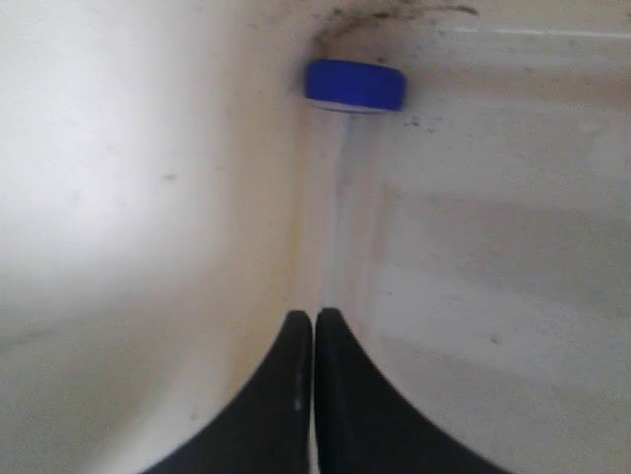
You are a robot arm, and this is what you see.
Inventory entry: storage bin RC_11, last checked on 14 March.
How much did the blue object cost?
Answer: The photo can't tell me that.
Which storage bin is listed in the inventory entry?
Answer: The entry lists storage bin RC_11.
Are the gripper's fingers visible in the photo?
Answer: Yes, at the bottom.
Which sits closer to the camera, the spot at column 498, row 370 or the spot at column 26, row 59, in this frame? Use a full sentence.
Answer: Between the spot at column 498, row 370 and the spot at column 26, row 59, the lens is nearest to the spot at column 26, row 59.
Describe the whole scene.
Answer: A blurry view looks down on a pale, scuffed surface with dark specks and a brownish smudge near the top. A small blue cap-like object sits near the top, with a faint, pale streak running down from it. The dark tips of a gripper come in from the bottom edge.
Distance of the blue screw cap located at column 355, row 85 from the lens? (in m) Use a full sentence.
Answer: By my estimate, the blue screw cap located at column 355, row 85 is 0.154 m from the camera.
